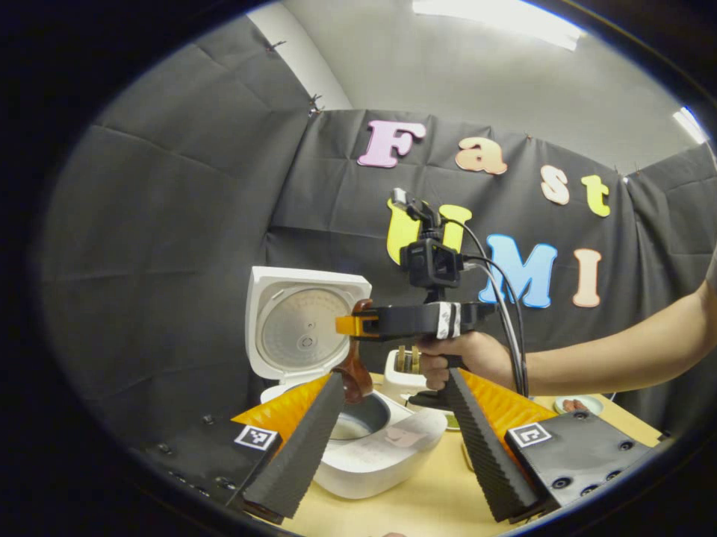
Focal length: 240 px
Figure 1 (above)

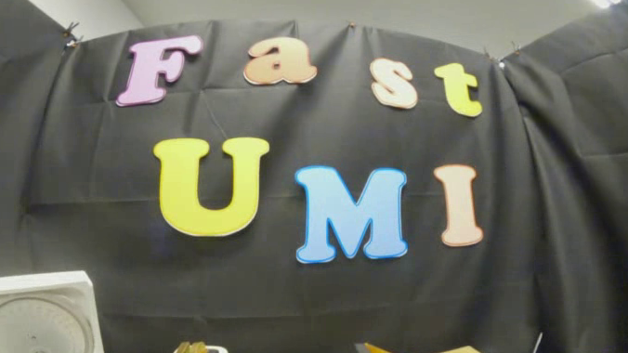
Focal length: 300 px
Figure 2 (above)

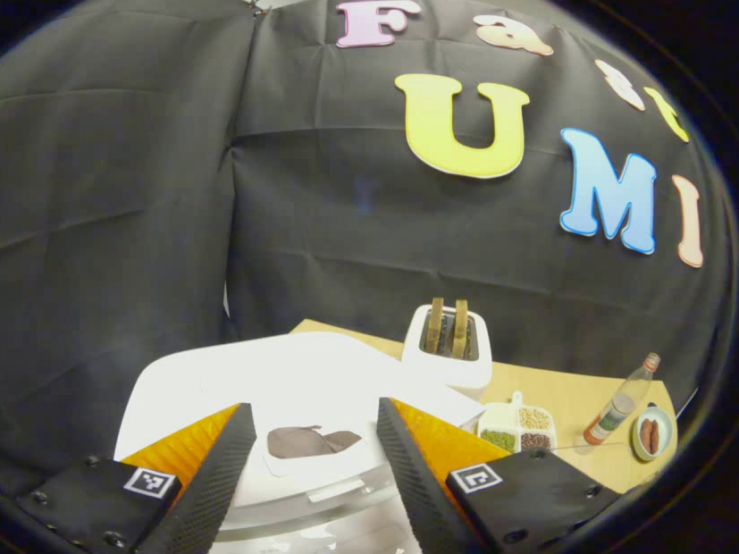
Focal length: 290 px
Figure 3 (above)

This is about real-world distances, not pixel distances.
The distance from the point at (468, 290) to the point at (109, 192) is 0.903 m.
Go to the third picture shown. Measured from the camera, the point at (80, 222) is 0.357 m away.
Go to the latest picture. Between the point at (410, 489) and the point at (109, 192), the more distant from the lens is the point at (109, 192).
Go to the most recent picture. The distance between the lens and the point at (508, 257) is 0.646 m.
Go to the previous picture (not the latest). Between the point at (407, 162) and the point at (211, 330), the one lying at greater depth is the point at (407, 162).
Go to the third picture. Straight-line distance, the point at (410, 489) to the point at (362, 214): 0.690 m.
